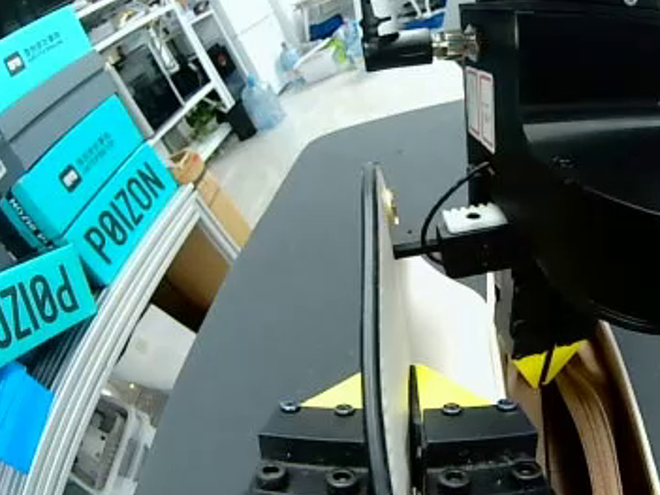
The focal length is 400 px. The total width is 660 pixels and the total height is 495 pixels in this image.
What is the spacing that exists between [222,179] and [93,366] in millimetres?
2853

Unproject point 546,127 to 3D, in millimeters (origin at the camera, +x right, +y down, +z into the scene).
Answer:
(53, -30, 85)

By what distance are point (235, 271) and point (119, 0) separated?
3.316m

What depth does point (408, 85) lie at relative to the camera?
10.034 ft

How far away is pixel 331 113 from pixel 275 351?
10.332ft

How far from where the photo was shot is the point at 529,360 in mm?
172

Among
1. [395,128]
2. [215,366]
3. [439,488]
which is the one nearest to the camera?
[439,488]

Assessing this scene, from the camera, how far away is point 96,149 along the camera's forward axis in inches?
31.33

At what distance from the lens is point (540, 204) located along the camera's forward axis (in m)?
0.086

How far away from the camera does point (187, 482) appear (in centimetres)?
34.4

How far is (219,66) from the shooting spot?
372.2cm

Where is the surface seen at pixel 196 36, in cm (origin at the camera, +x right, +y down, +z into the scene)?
(-135.9, -196.4, 329.6)

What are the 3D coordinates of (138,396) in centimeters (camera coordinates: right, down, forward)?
(-65.9, 49.4, 116.3)

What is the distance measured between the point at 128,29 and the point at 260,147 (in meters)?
1.632

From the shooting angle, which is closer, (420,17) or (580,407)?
(580,407)

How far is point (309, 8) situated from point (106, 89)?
13.845 feet

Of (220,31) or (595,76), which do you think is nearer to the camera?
(595,76)

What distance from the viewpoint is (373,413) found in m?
0.082

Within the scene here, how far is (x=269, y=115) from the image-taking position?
3722mm

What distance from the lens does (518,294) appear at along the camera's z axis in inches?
5.87

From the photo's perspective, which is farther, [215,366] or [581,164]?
[215,366]

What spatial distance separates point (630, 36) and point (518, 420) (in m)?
0.104

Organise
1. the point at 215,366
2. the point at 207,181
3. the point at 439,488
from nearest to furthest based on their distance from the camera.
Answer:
the point at 439,488, the point at 215,366, the point at 207,181
